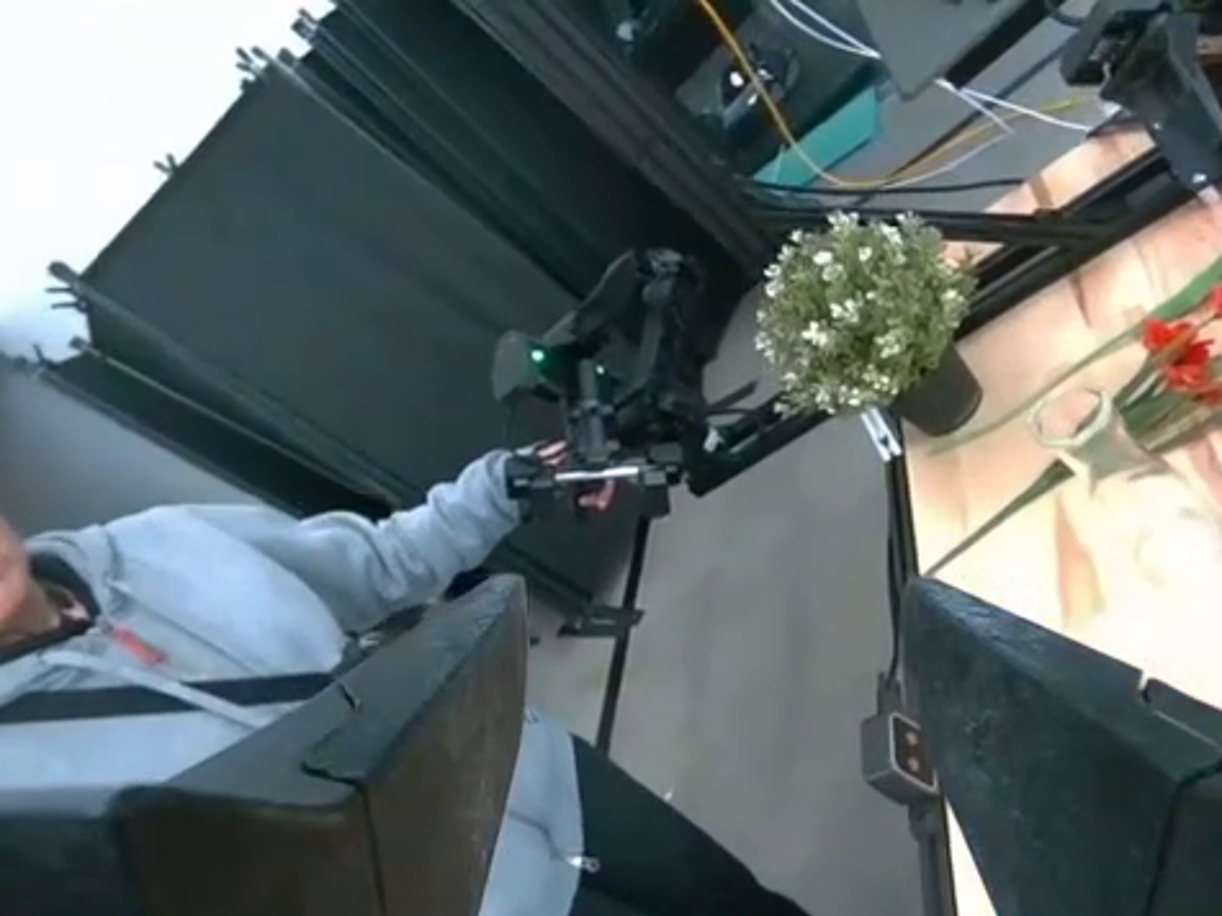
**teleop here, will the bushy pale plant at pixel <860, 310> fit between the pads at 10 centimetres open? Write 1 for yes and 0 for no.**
0

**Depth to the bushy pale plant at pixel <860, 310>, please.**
About 644 millimetres.

